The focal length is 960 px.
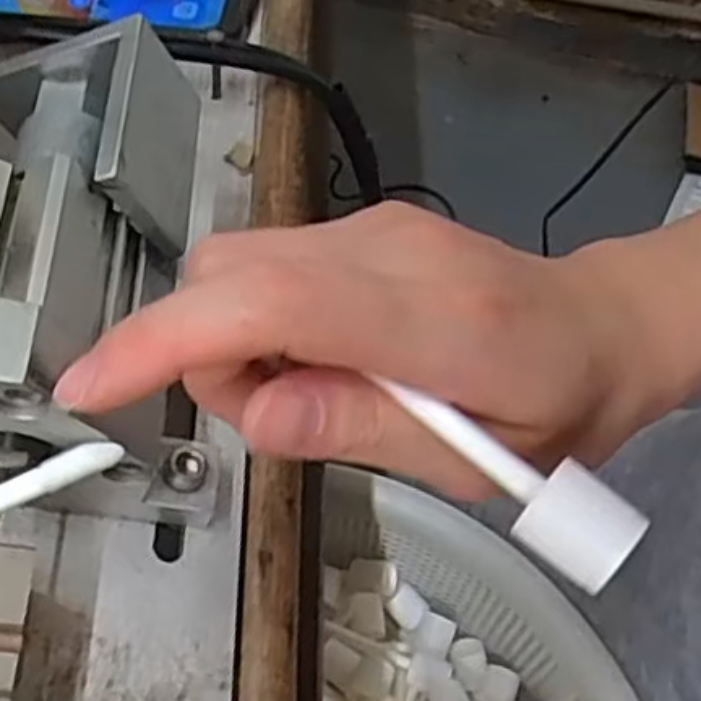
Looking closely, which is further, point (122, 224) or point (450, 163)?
point (450, 163)

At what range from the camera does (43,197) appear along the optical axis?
0.745ft

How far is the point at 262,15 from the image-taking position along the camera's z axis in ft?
1.33

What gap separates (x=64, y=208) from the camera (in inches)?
9.12

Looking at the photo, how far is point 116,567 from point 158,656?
26mm

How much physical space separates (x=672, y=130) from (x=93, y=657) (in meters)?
1.26

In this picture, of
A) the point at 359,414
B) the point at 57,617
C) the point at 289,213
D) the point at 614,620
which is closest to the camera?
the point at 359,414

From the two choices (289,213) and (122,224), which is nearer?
(122,224)

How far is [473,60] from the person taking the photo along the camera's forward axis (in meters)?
1.48

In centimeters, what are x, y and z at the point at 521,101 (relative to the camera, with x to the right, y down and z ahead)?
(26.3, -38.3, 146.4)

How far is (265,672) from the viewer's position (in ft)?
0.85

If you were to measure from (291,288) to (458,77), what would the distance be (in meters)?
1.35

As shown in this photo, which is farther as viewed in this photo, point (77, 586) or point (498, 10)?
point (498, 10)

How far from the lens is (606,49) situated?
1.48m

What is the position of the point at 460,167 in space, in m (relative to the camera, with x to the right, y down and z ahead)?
(0.170, -0.284, 1.481)

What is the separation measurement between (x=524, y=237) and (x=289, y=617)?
1309 mm

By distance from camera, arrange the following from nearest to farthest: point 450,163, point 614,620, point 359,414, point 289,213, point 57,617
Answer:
point 359,414, point 57,617, point 289,213, point 614,620, point 450,163

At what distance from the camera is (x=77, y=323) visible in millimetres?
222

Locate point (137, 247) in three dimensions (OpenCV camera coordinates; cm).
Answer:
(-5.7, -2.8, 25.6)

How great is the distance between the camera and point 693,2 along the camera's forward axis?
1.39 m

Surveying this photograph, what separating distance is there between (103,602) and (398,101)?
4.119 feet

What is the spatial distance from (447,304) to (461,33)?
56.43 inches

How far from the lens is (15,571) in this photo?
0.24 m
